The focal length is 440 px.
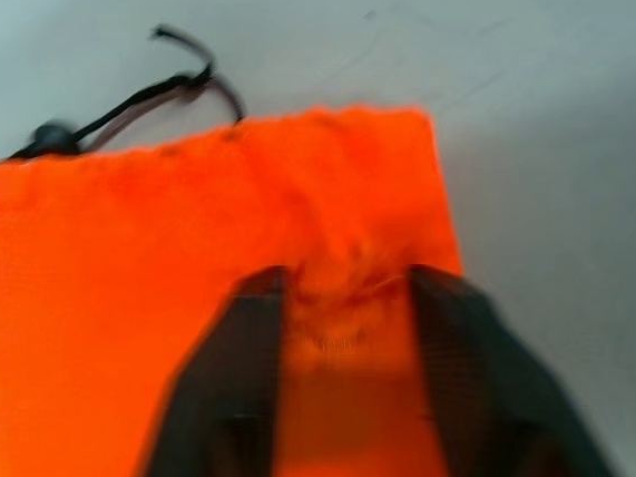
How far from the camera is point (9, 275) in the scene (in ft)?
0.412

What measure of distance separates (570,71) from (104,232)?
0.124m

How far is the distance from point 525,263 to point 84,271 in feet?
0.367

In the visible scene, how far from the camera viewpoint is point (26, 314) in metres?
0.123

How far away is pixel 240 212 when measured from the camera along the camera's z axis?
0.109 m

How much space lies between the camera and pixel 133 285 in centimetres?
11.5

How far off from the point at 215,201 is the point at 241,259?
1.7cm

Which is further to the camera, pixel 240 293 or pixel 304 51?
pixel 304 51

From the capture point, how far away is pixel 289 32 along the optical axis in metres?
0.122

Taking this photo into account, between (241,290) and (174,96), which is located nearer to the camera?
(241,290)

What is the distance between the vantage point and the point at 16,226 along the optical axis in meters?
0.126

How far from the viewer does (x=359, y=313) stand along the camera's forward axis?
0.099m

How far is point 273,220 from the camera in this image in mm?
106

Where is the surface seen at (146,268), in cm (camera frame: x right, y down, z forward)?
(-4.5, 0.8, 11.4)

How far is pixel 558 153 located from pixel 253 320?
7.9 centimetres

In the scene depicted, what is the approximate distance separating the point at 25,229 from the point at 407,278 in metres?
0.110

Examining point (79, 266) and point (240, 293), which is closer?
point (240, 293)

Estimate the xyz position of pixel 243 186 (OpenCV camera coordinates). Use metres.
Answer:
(-0.019, -0.013, 0.110)

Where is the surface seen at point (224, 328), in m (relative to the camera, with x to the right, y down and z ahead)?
(-0.016, 0.015, 0.074)

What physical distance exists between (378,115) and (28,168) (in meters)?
0.104

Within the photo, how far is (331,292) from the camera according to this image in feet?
0.317
